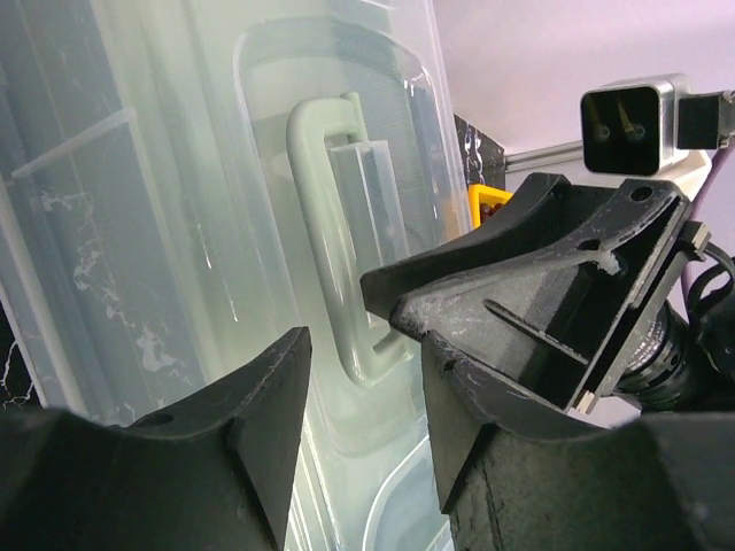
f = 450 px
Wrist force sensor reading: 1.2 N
**Relative to the camera, is the pale green lid handle seen at <316, 207> farther off than the spot at <236, 419>? Write 1 for yes and 0 for no.**
1

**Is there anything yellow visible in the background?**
Yes, there is.

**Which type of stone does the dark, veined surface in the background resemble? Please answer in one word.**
Marble

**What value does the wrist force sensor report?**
1.2 N

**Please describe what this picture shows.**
A second robotic gripper reaches towards the pale green handle of a translucent plastic container, while the dark fingers of the camera's own gripper appear in the foreground.

